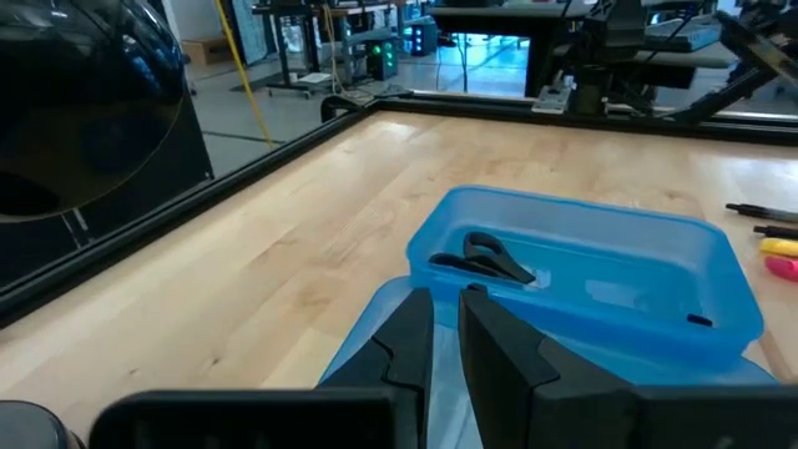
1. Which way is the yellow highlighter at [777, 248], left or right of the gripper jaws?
right
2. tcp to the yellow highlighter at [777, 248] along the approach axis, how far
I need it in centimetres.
22.0 cm
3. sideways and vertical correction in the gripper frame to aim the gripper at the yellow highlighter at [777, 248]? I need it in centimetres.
right: 30.9 cm; down: 7.7 cm
